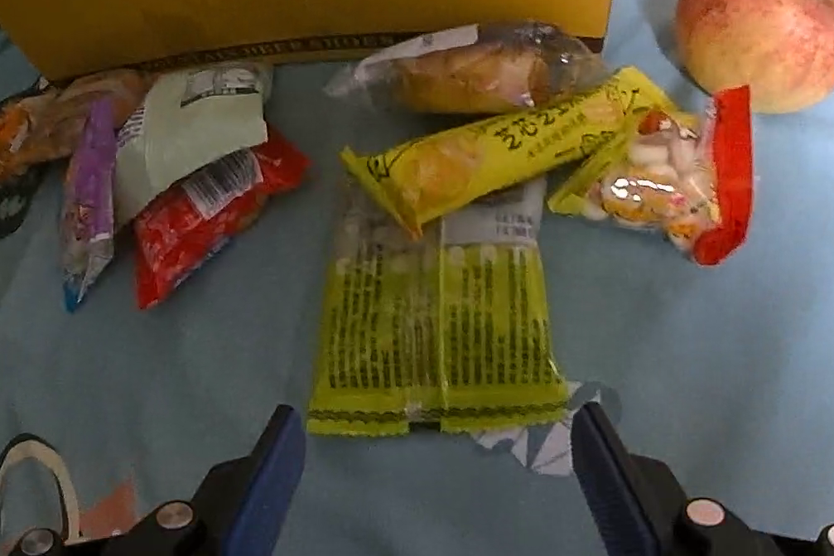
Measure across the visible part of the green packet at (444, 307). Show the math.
Real size ≈ 7.2 cm
Opposite edges: (322, 310), (547, 305)
Apparent size = √((547 - 322)² + (310 - 305)²) = 225 px
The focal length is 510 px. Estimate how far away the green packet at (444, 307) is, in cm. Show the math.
Distance from the camera = focal length · real size / apparent size = 510 · 7.2 / 225 = 16.3 cm
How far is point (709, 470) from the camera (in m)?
0.141
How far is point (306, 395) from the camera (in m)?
0.165
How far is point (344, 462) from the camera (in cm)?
15.6
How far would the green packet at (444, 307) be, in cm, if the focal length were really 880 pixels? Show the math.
Distance from the camera = focal length · real size / apparent size = 880 · 7.2 / 225 = 28.2 cm
